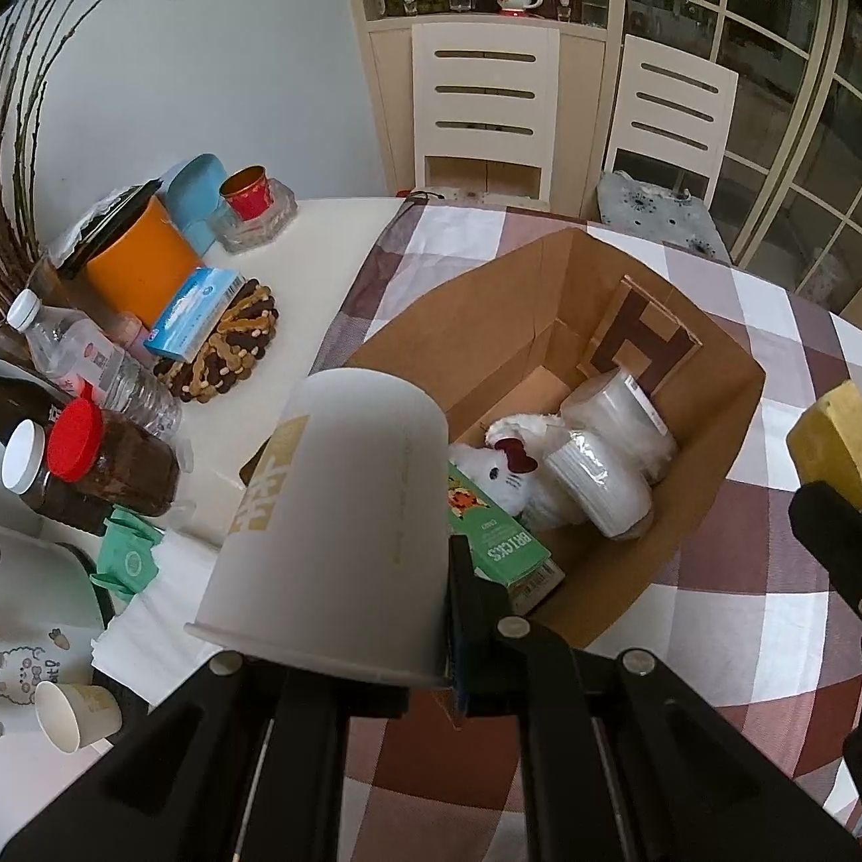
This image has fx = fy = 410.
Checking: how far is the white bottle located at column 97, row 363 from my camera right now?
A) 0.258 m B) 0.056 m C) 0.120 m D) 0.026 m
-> A
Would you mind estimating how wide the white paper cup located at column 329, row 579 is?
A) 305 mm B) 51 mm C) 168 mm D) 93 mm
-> B
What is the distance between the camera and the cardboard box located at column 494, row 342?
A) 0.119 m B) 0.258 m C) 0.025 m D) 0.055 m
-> B
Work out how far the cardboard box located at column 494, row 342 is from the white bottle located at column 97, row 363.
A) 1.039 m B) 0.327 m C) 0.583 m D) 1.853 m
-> B
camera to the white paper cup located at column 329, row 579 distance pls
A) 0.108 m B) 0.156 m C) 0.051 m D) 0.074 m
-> D
